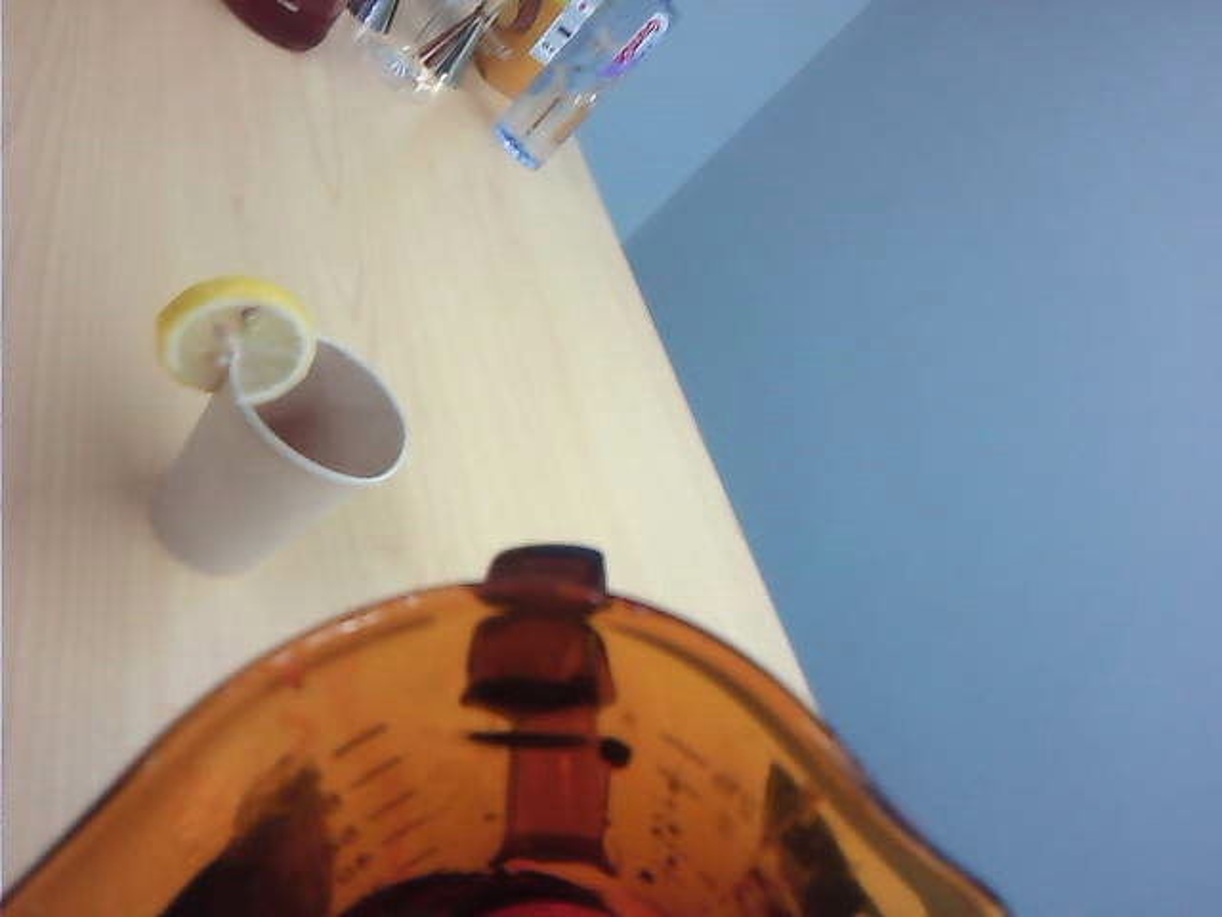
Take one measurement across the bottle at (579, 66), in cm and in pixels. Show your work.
Physical span ≈ 6.1 cm
Edge pixels: (562, 50), (606, 92)
Span in pixels = √((606 - 562)² + (92 - 50)²) = 61 px
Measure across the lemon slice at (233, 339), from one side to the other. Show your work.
Physical span ≈ 4.1 cm
Edge pixels: (222, 383), (251, 278)
Span in pixels = √((251 - 222)² + (383 - 278)²) = 109 px
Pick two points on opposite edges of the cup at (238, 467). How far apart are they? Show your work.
Physical span ≈ 10.9 cm
Edge pixels: (153, 523), (377, 377)
Span in pixels = √((377 - 153)² + (523 - 377)²) = 267 px
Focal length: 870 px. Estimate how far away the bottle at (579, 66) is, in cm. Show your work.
Depth = focal length × physical span / span in pixels = 870 × 6.1 / 61 = 87.0 cm
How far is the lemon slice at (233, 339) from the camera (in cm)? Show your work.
Depth = focal length × physical span / span in pixels = 870 × 4.1 / 109 = 32.7 cm
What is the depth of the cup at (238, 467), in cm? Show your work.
Depth = focal length × physical span / span in pixels = 870 × 10.9 / 267 = 35.5 cm
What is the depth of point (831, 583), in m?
1.817
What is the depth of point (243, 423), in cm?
31.6
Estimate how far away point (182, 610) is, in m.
0.356
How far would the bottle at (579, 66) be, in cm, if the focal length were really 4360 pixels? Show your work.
Depth = focal length × physical span / span in pixels = 4360 × 6.1 / 61 = 436.0 cm
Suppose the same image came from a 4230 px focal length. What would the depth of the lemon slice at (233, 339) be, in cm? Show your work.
Depth = focal length × physical span / span in pixels = 4230 × 4.1 / 109 = 159.1 cm
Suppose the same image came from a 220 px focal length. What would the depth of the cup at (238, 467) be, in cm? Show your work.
Depth = focal length × physical span / span in pixels = 220 × 10.9 / 267 = 9.0 cm
